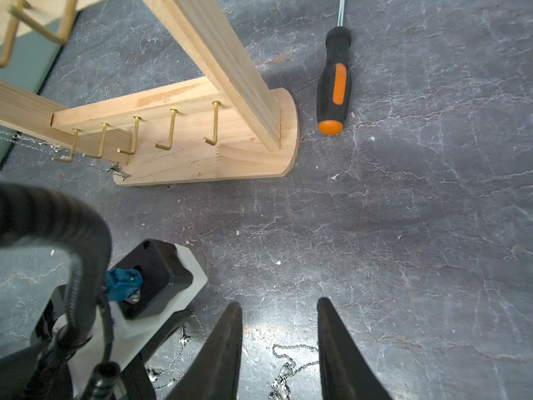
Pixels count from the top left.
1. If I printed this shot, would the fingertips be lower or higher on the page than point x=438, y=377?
Higher
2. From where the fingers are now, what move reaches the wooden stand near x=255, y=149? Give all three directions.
Left 1.0 inches, then up 0.8 inches, then forward 6.7 inches
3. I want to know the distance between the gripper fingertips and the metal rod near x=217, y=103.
About 5.7 inches
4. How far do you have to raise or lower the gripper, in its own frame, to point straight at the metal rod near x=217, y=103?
Up 2.7 inches
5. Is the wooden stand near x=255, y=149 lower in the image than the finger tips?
No
